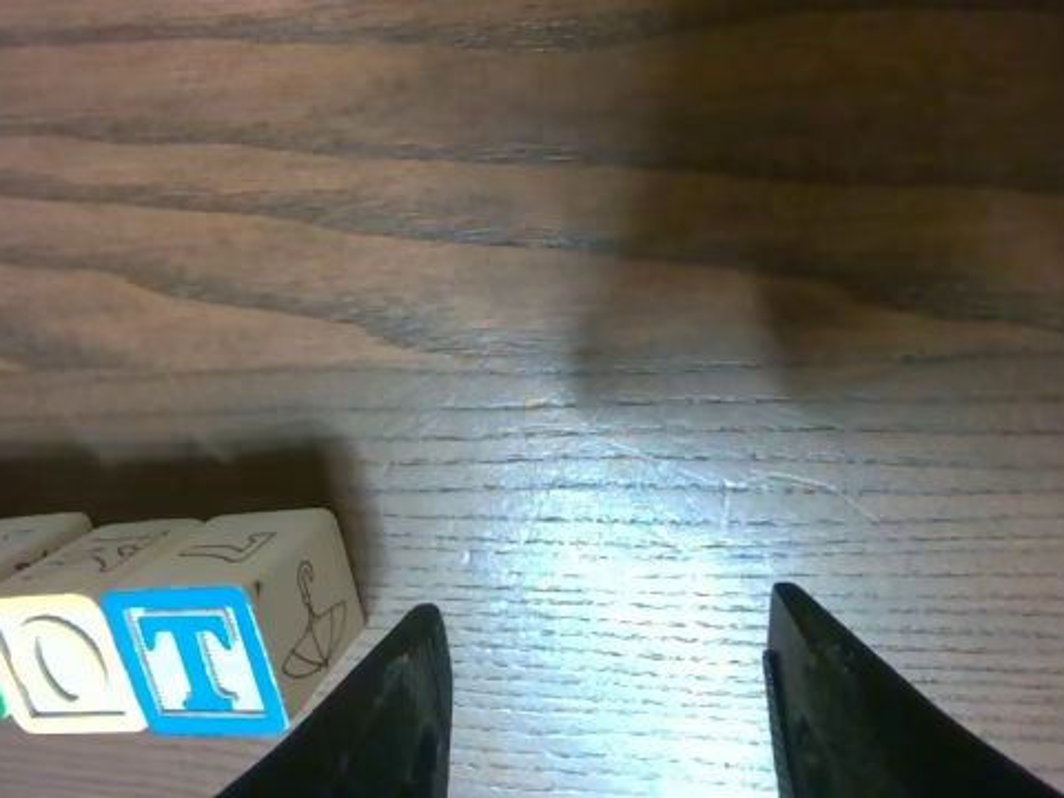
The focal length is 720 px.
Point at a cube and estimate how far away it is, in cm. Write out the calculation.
Location: (36, 617)
Opposite edges: (84, 537), (84, 732)
Span in the image = 732 − 537 = 195 px
True span ≈ 3.8 cm
Distance from the camera = focal length × true span ÷ span in the image = 720 × 3.8 ÷ 195 = 14.0 cm
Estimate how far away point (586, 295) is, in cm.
12.5
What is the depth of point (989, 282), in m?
0.113
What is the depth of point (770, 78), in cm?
11.0
